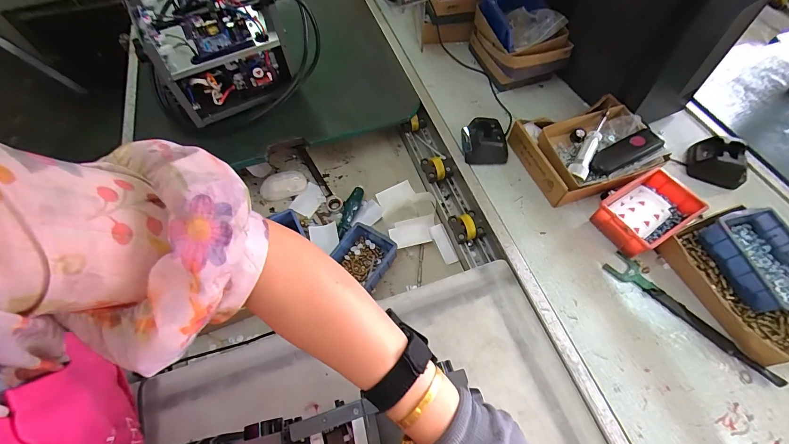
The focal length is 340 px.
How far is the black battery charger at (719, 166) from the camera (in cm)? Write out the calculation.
Opposite edges: (684, 162), (747, 162)
True size ≈ 11.4 cm
Apparent size = 747 - 684 = 63 px
Distance = focal length · true size / apparent size = 340 · 11.4 / 63 = 61.5 cm
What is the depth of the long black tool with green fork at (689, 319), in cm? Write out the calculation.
Opposite edges: (604, 263), (786, 385)
True size ≈ 32.0 cm
Apparent size = √((786 - 604)² + (385 - 263)²) = 219 px
Distance = focal length · true size / apparent size = 340 · 32.0 / 219 = 49.7 cm
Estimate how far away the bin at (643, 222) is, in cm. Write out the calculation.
Opposite edges: (609, 240), (685, 185)
True size ≈ 15.5 cm
Apparent size = √((685 - 609)² + (240 - 185)²) = 94 px
Distance = focal length · true size / apparent size = 340 · 15.5 / 94 = 56.1 cm
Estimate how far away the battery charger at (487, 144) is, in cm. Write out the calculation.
Opposite edges: (484, 117), (484, 164)
True size ≈ 9.0 cm
Apparent size = 164 - 117 = 47 px
Distance = focal length · true size / apparent size = 340 · 9.0 / 47 = 65.1 cm
